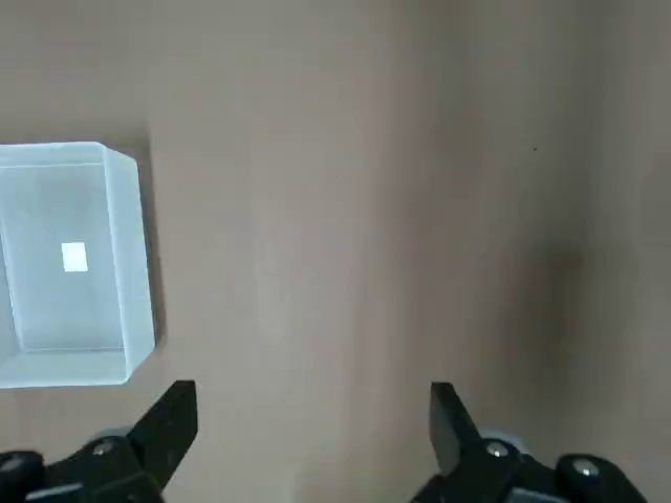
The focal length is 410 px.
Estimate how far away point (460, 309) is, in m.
0.635
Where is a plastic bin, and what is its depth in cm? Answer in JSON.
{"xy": [76, 301], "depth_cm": 63.6}
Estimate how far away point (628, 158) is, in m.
0.601
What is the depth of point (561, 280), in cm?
62.6
